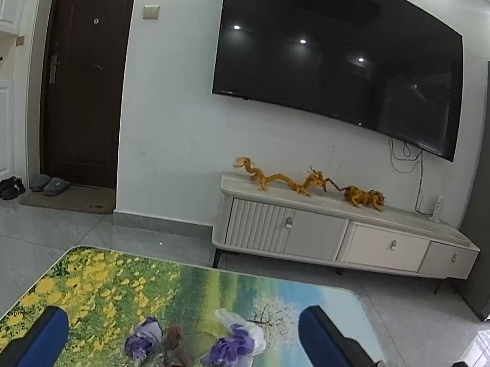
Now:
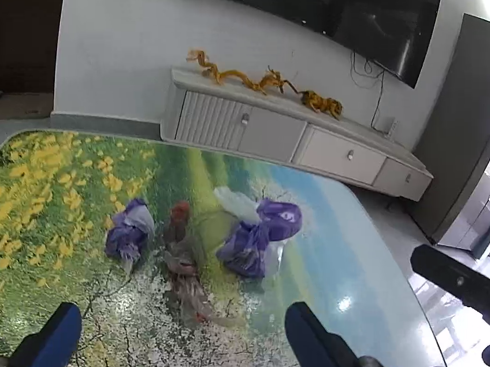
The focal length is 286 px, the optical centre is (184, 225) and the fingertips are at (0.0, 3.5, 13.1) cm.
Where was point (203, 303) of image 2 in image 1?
out of view
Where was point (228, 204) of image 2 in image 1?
[225, 321]
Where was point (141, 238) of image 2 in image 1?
[148, 345]
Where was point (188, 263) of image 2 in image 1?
[178, 365]
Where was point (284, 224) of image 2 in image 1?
[245, 344]
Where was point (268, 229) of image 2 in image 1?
[237, 346]
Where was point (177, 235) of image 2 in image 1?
[171, 346]
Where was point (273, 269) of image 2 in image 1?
out of view
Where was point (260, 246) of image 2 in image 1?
[230, 358]
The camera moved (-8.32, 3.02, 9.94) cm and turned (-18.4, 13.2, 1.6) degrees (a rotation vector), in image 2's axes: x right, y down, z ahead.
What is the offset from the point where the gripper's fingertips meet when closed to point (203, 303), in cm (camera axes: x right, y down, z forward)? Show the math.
Match in image 1: out of view, so can't triangulate
Estimated depth ≈ 22.7 cm
Right of the camera ≈ 1.6 cm
Down from the camera ≈ 6.4 cm
From the fingertips = (right, down, depth) − fingertips = (1.6, 6.4, 22.7) − (0.0, 3.5, 13.1) = (1.6, 2.9, 9.6) cm
Between the fingers? no
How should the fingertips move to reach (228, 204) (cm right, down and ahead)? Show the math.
Match in image 1: (225, 321)
Lens distortion: small
Corrected for the turn = (225, 321) rotated by (18.4, -13.2, -1.6) degrees = (159, 225)
Parallax in x = 159 − 228 = -69 px
Pixels from centre = 159 − 184 = -25 px
Depth = (focal length × move right − pixels from centre × move ahead) / parallax = (286 × (-8.32) − (-25) × 9.94) / (-69) = (-2379.52 − (-248.5)) / (-69) = -2131.02 / (-69) = 30.9 cm
Right of the camera = (x − centre x) × depth / focal length = (228 − 184) × 30.9 / 286 = 4.8 cm
Down from the camera = (y − centre y) × depth / focal length = (204 − 225) × 30.9 / 286 = -2.3 cm
From the fingertips = (right, down, depth) − fingertips = (4.8, -2.3, 30.9) − (0.0, 3.5, 13.1) = (4.8, -5.8, 17.8) cm
Between the fingers? no
